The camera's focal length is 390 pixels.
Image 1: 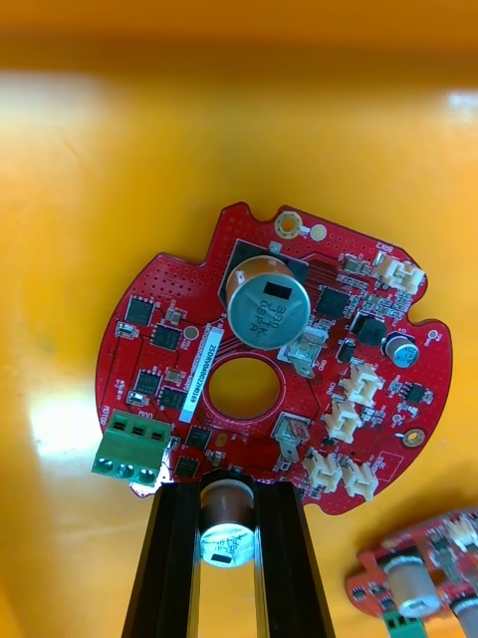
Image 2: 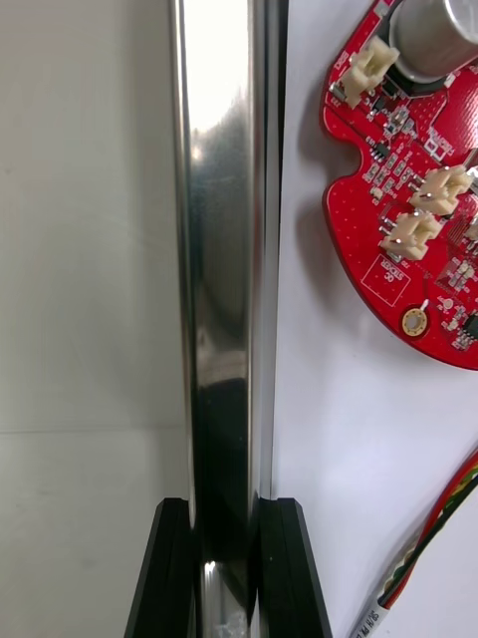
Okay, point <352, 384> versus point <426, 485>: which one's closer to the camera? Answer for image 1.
point <352, 384>
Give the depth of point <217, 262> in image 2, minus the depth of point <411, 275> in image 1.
-32 millimetres
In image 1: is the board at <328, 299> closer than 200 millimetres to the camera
yes
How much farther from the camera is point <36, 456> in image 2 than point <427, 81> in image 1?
35 millimetres
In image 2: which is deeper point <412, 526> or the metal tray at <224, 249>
point <412, 526>
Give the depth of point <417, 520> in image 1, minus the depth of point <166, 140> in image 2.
65 millimetres
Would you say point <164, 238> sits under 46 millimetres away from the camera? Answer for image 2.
no
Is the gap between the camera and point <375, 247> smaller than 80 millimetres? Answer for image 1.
no
